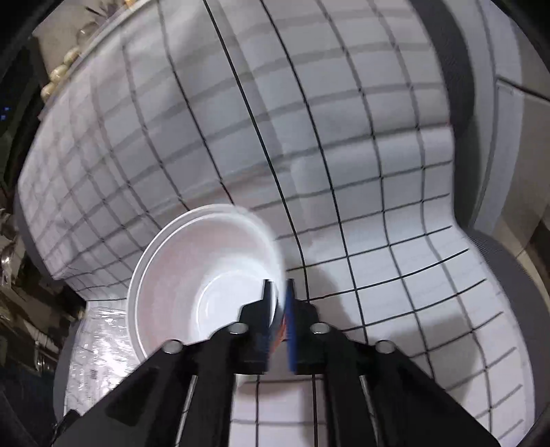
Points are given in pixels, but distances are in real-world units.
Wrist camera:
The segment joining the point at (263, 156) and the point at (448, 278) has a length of 20.4 centimeters.
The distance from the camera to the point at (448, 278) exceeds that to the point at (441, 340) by 3.3 centimeters.
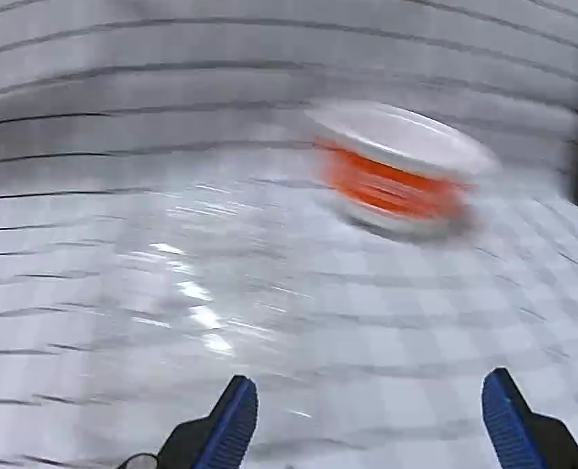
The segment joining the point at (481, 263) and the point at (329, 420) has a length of 20.0 centimeters.
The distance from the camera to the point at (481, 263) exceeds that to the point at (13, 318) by 6.3 centimeters.
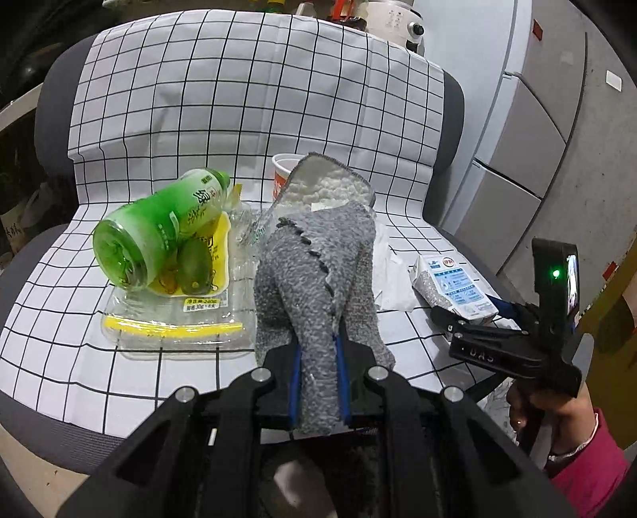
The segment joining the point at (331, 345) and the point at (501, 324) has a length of 30.3 centimeters.
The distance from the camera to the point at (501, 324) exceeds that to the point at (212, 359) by 10.1 centimeters.
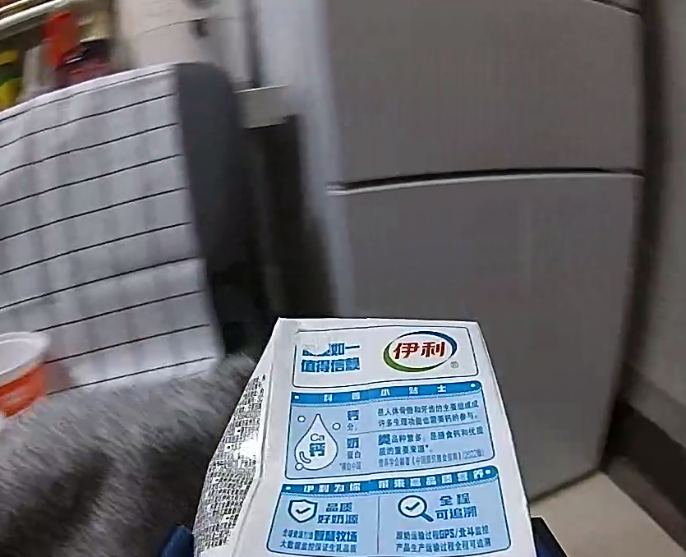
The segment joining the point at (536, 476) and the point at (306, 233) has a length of 58.5 centimeters.
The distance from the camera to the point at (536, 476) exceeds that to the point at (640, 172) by 12.0 centimeters.
